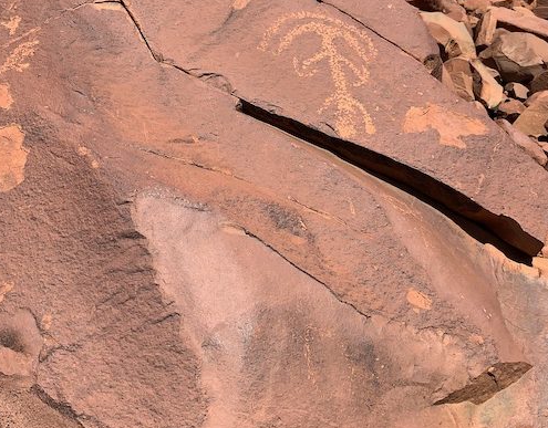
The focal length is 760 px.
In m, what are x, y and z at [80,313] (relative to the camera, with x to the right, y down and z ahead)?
(-0.45, 0.23, 1.80)

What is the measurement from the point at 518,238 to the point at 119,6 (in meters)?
1.45

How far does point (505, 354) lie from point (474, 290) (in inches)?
8.0

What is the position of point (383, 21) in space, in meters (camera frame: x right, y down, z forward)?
(0.39, -0.69, 2.69)

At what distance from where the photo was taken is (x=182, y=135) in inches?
82.6

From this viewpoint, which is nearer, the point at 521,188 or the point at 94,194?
the point at 94,194

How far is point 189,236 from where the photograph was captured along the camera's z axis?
6.04 feet

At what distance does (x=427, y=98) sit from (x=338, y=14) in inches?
17.1

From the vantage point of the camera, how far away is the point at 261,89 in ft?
7.65

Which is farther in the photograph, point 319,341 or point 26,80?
point 26,80

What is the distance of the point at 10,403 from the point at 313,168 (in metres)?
0.98

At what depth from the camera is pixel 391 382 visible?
188cm

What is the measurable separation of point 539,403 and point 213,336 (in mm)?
977

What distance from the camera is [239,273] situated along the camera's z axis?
1.81 meters

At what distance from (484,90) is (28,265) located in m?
3.18

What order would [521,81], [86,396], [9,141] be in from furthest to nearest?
[521,81] > [9,141] > [86,396]

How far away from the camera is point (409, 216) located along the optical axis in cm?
219

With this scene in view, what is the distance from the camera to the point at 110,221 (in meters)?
1.85

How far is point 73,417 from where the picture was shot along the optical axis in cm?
171

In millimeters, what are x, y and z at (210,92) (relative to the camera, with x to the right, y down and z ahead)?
(-185, -359, 2259)

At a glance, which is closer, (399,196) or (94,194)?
(94,194)

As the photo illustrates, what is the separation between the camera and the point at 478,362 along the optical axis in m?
2.00

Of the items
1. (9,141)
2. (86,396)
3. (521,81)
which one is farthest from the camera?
(521,81)
